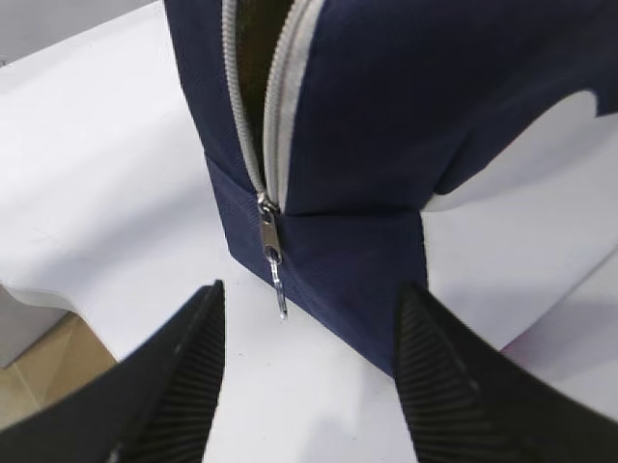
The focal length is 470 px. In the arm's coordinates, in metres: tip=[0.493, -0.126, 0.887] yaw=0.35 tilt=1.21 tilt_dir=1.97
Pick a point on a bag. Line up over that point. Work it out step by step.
Bag: at (387, 145)
Where the gripper would land: (340, 456)
Gap right in the image: about 0.026 m
Gap up in the image: about 0.032 m
Image right, in the arm's axes = (cos(yaw), sin(yaw)) = (cos(0.35), sin(0.35)) = (0.939, 0.343)
Image up, in the arm's axes = (-sin(yaw), cos(yaw)) = (-0.343, 0.939)
Move = gap right * image right + gap up * image up = 0.026 * (0.939, 0.343) + 0.032 * (-0.343, 0.939) = (0.013, 0.039) m
New position = tip + move = (0.493, -0.126) + (0.013, 0.039) = (0.506, -0.087) m
Distance to move = sqrt(0.013^2 + 0.039^2) = 0.041 m
Lined up already (within 0.02 m)? 0.041 >= 0.02, so no
